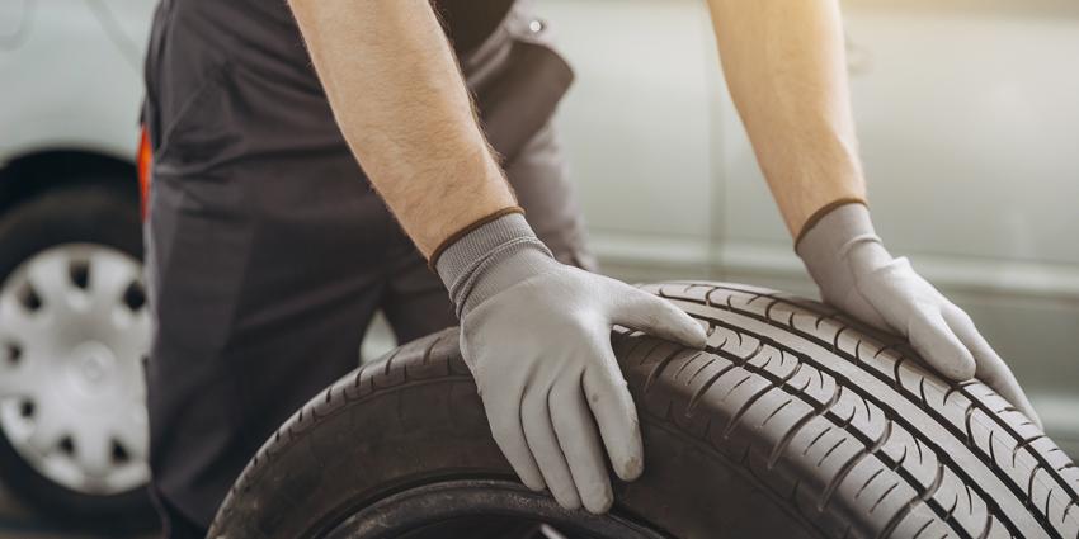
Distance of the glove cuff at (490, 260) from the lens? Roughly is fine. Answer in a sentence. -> I'd say 4 feet.
